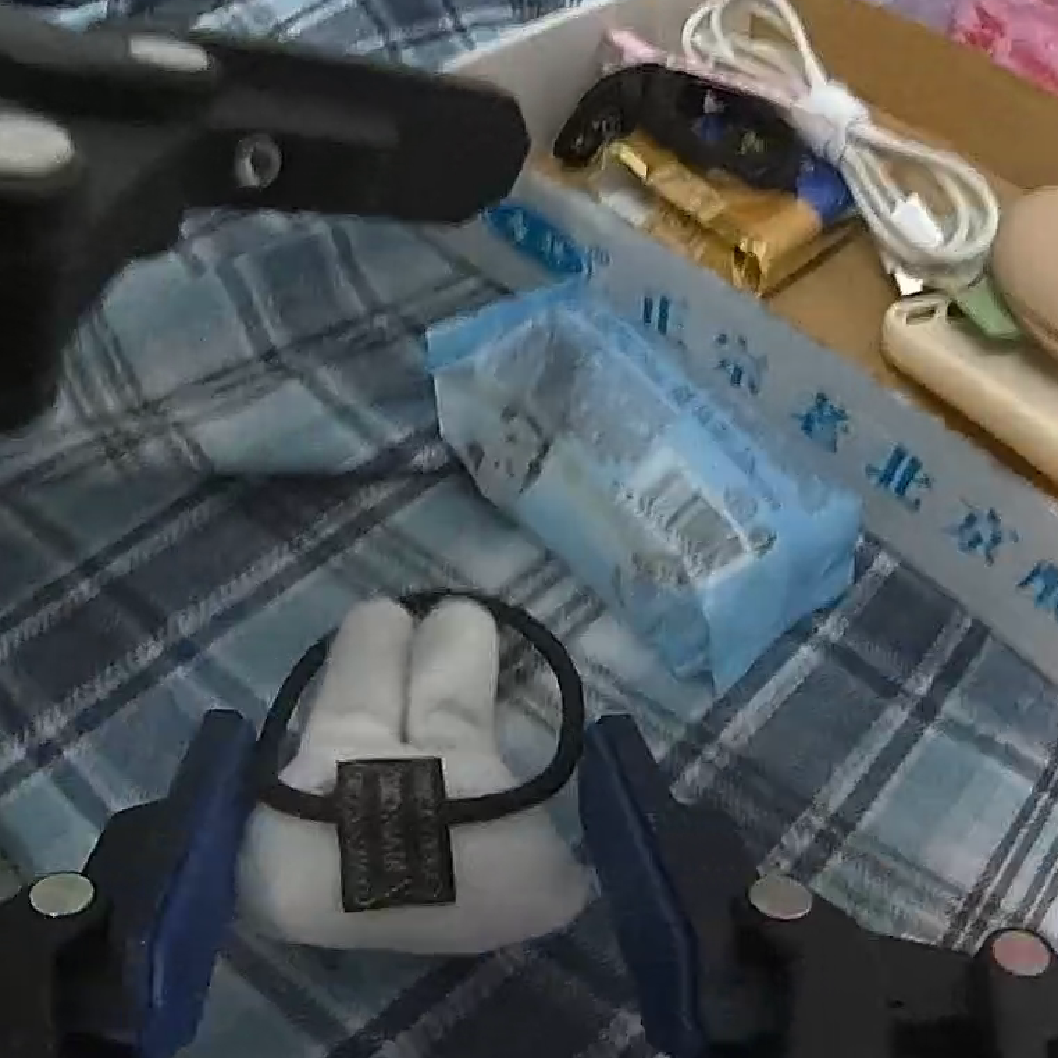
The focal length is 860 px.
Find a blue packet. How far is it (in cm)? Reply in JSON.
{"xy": [577, 421], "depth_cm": 14.1}
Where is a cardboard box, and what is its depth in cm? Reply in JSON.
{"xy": [801, 364], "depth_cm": 13.8}
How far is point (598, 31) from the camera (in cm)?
21.6
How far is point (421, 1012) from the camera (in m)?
0.108
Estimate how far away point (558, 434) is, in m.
0.143
